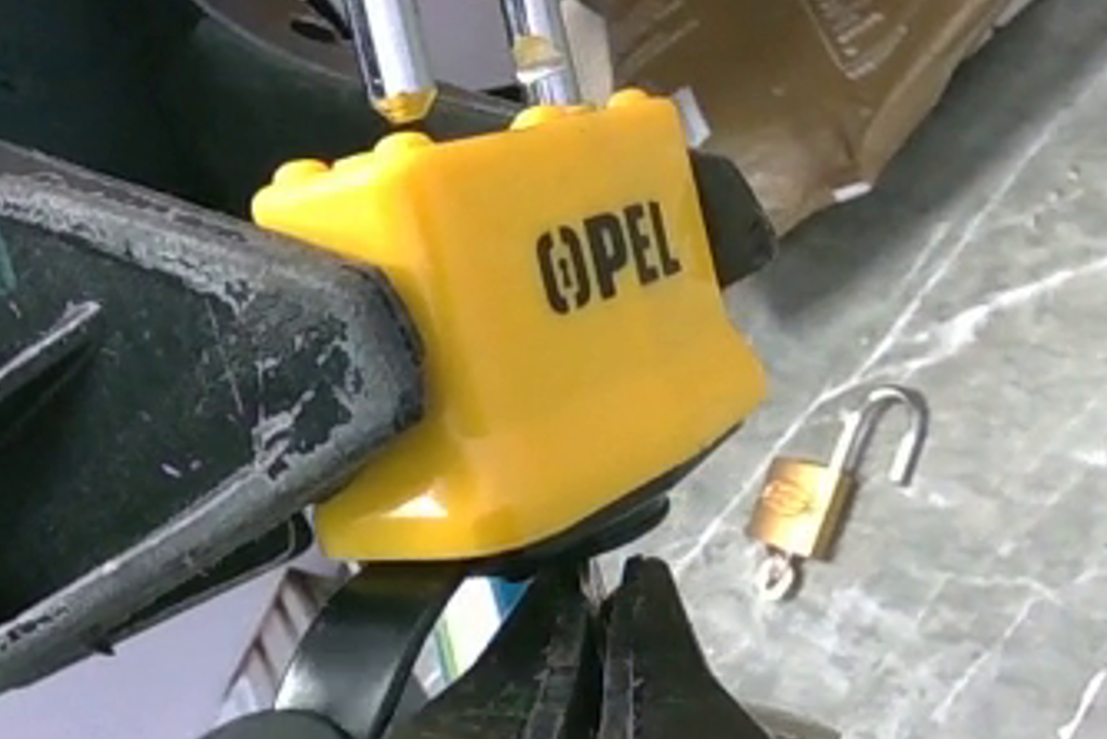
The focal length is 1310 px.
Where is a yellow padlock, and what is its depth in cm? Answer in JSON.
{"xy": [541, 243], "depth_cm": 11.3}
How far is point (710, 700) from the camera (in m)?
0.098
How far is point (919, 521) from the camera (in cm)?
42.3
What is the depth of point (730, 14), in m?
0.523
